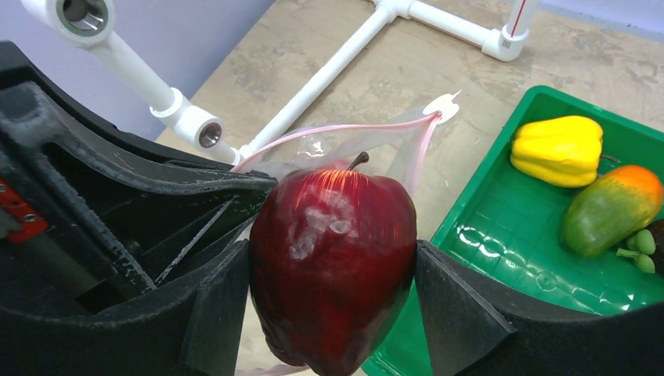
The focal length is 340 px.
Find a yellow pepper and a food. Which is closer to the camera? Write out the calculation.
Yellow pepper: pixel (557, 146), depth ≈ 35.9 cm
Food: pixel (333, 244), depth ≈ 11.8 cm
Depths: 11.8 < 35.9
Closer to the camera: food
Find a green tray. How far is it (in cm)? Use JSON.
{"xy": [496, 234], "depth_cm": 39.4}
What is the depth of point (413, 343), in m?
0.365
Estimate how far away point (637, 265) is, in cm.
33.7
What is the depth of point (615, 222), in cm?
33.3
